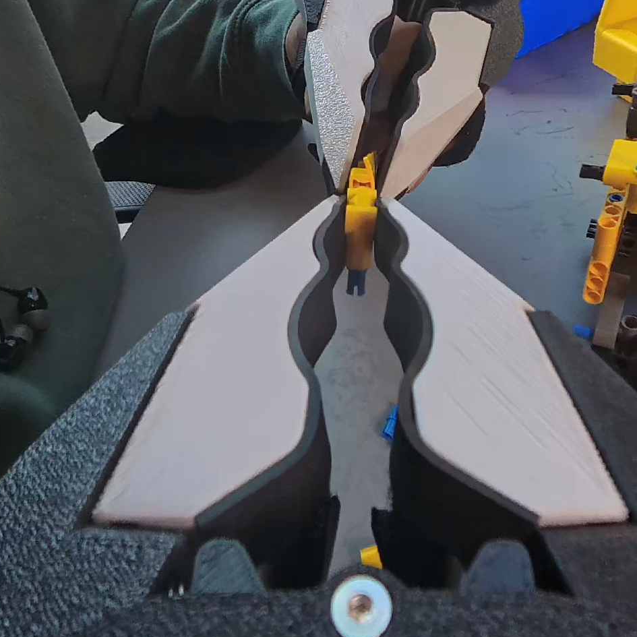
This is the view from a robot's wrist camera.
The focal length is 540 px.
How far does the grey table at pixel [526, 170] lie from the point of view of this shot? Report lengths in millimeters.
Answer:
329 millimeters
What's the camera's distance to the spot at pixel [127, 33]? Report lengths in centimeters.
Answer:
36.2 centimeters
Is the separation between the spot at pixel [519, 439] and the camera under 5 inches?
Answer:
yes
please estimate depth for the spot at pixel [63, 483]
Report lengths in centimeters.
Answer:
7.3 centimeters
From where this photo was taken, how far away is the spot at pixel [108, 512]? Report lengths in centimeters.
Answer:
7.0 centimeters
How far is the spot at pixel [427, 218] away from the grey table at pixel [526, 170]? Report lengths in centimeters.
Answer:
7.7 centimeters
